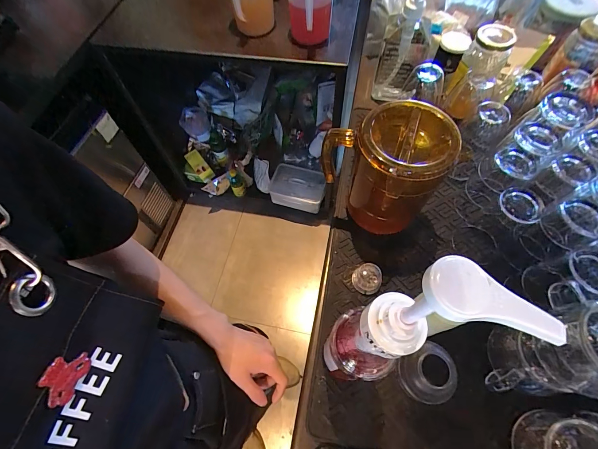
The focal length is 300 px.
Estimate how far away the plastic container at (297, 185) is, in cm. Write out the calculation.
Endpoints: (270, 181), (325, 194)
True size ≈ 28.1 cm
Size in the image = sqrt((325 - 270)^2 + (194 - 181)^2) = 57 px
Distance from the camera = focal length * true size / size in the image = 300 * 28.1 / 57 = 147.9 cm
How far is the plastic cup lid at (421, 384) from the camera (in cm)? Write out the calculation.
Endpoints: (413, 354), (445, 402)
True size ≈ 8.9 cm
Size in the image = sqrt((445 - 413)^2 + (402 - 354)^2) = 58 px
Distance from the camera = focal length * true size / size in the image = 300 * 8.9 / 58 = 46.0 cm
